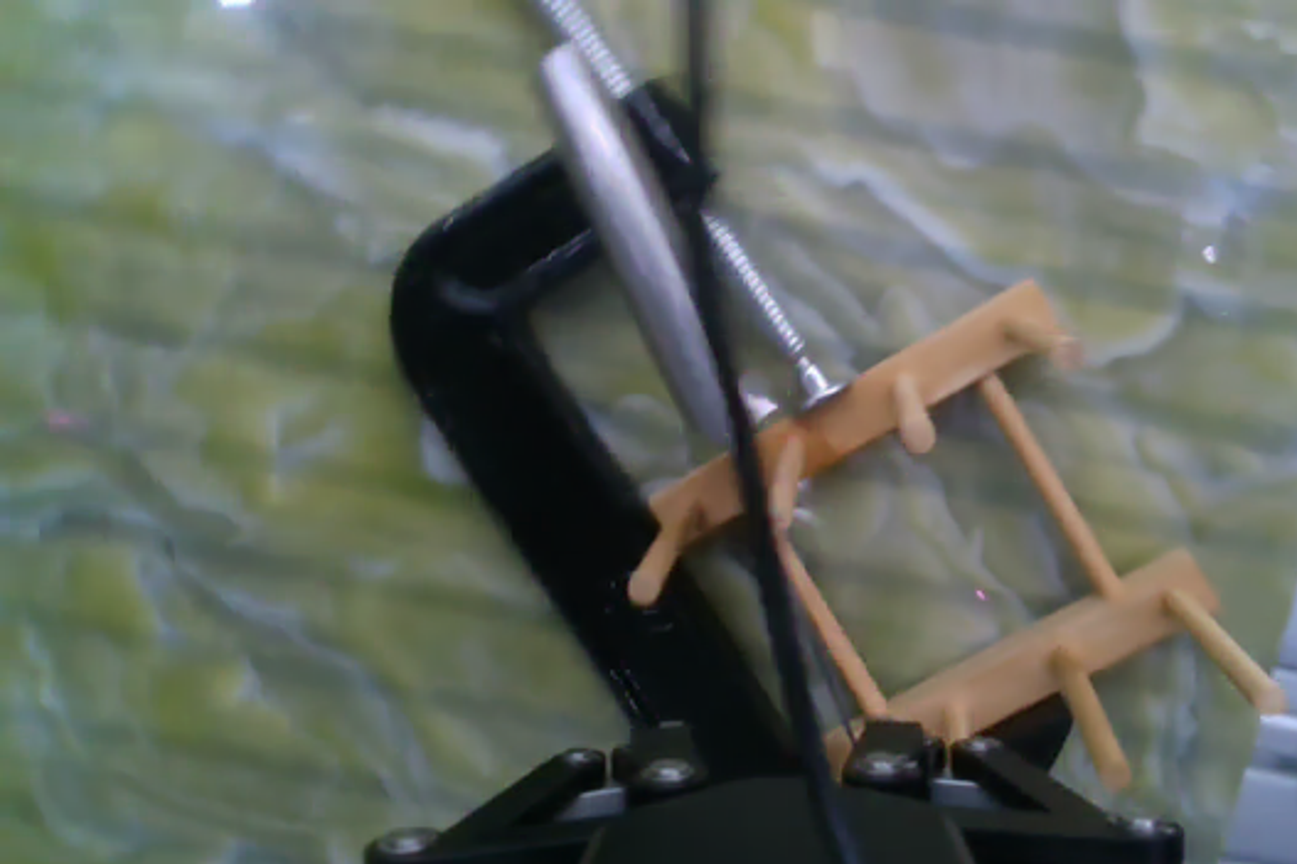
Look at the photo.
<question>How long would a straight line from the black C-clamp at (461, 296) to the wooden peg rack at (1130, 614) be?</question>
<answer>roughly 26.0 cm</answer>
